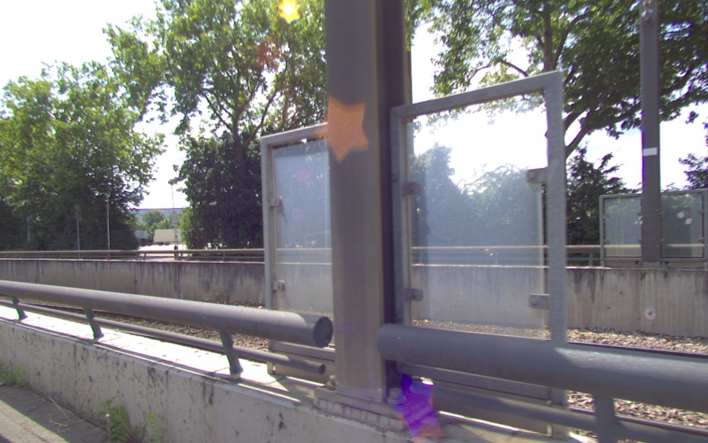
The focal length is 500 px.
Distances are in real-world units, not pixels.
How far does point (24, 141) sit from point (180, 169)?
19281 millimetres

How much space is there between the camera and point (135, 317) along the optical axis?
12.7 meters

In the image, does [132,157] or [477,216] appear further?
[132,157]

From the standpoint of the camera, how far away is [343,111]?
2135 mm

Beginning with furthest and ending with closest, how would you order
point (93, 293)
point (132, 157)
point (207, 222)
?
point (132, 157) > point (207, 222) > point (93, 293)

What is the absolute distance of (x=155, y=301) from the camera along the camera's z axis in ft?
57.9

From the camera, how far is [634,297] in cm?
891

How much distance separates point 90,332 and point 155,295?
6.61 m

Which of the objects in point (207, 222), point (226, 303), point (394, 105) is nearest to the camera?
point (394, 105)

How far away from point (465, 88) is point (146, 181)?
154ft

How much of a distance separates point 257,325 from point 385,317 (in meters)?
3.06

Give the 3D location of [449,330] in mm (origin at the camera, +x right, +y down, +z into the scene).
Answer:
(1833, 2049, 9645)

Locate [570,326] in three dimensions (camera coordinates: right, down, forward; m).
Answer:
(4.01, 1.91, 9.47)

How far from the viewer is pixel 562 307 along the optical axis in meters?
9.55

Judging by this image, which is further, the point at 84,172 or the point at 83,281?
the point at 84,172

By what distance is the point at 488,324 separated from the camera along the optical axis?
10153 mm

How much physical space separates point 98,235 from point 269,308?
3517cm

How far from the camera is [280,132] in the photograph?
98.8 inches

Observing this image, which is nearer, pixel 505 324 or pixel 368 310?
pixel 505 324

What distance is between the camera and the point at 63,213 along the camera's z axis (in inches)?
1827

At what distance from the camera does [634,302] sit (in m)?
8.91

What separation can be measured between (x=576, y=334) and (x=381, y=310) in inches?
173

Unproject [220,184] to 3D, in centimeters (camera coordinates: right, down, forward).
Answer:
(-816, -219, 2983)
